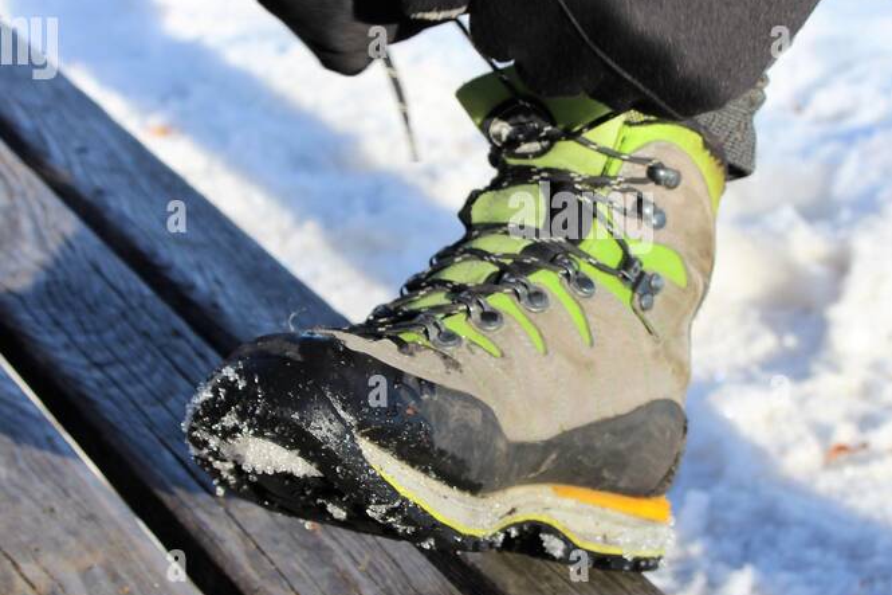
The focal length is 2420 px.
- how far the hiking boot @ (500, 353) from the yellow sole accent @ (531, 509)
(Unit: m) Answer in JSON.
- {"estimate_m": 0.09}
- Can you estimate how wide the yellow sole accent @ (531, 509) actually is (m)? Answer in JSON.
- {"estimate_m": 0.02}
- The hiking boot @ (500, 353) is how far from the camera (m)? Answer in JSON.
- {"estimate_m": 1.27}
